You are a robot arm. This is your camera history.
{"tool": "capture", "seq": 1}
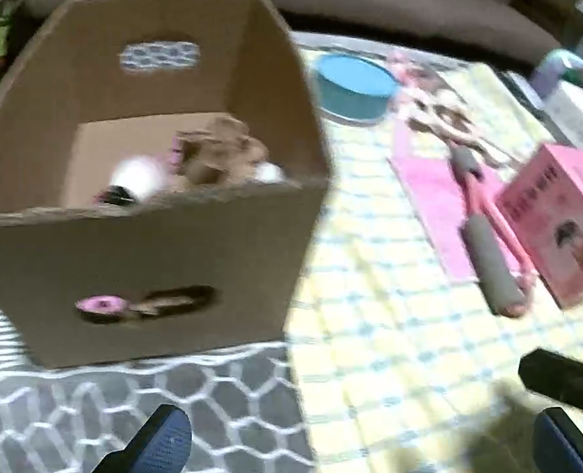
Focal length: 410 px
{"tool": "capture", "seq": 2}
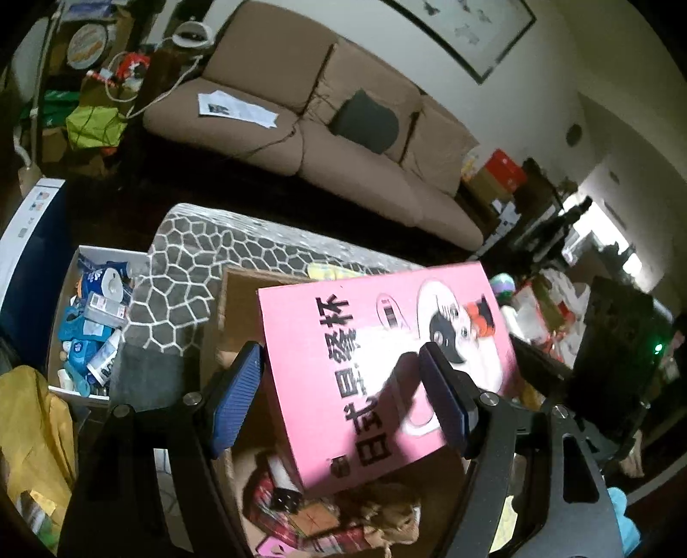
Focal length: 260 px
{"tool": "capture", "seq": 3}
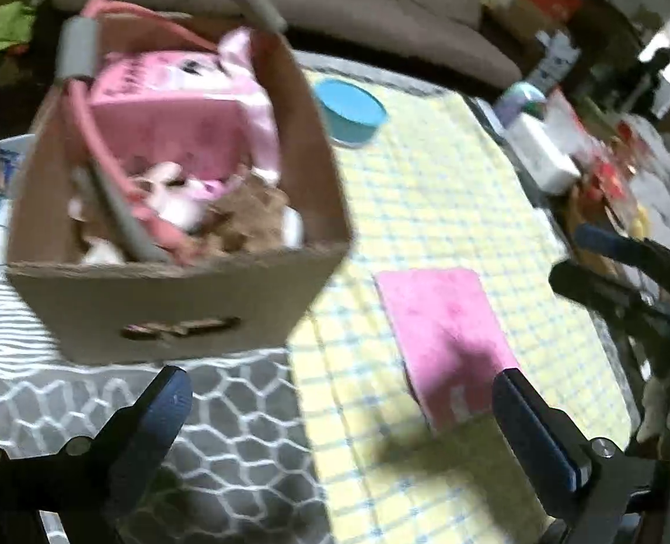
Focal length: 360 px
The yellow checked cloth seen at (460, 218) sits 49.6 cm from the camera.
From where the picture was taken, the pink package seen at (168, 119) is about 27.2 cm away.
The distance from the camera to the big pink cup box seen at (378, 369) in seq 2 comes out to 11.4 cm.
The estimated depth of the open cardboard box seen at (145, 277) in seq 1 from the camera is 19.2 cm.
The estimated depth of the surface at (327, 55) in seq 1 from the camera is 51.0 cm.
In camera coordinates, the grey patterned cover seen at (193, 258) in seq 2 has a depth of 35.3 cm.
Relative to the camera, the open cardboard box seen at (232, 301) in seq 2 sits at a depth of 22.2 cm.
